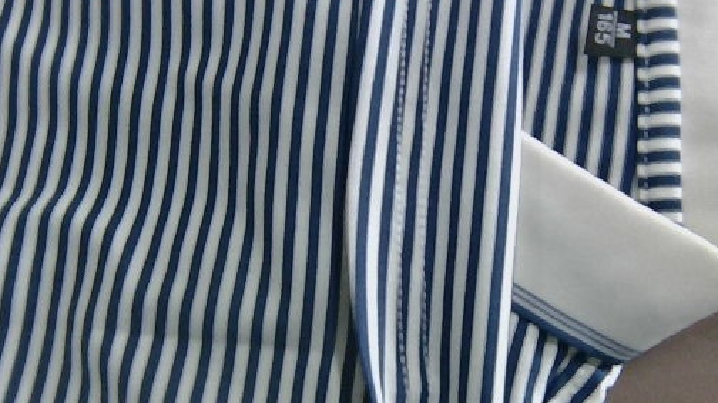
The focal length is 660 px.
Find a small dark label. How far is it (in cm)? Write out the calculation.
Position in the image: (611, 26)
Opposite edges: (608, 56), (616, 9)
Size in pixels = sqrt((616 - 608)^2 + (56 - 9)^2) = 48 px
Actual size: about 1.3 cm
Depth = focal length * actual size / size in pixels = 660 * 1.3 / 48 = 17.9 cm
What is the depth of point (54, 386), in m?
0.170
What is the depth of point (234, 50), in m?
0.185
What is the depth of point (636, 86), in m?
0.177
